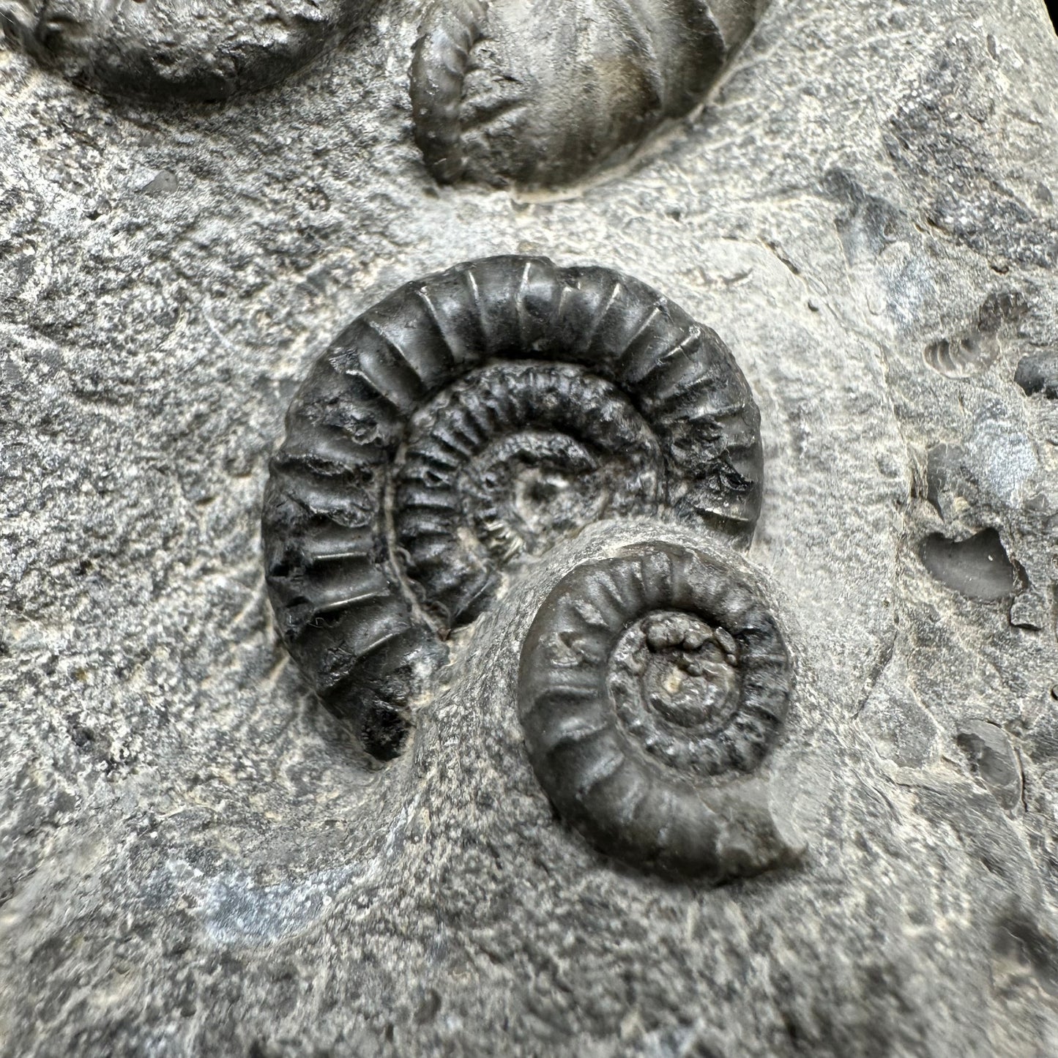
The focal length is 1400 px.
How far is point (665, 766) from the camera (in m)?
0.057
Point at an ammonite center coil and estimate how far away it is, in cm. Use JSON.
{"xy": [487, 459], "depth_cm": 6.4}
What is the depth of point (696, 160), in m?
0.072
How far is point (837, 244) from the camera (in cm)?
7.2
